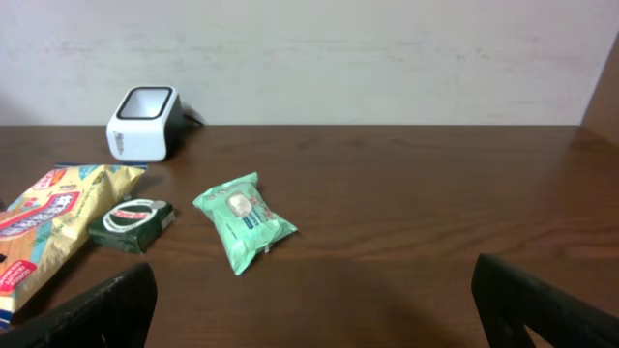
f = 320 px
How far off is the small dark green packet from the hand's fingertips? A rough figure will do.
296 millimeters
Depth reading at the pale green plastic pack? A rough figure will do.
318 millimeters
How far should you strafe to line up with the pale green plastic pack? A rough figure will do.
Left by 59 millimeters
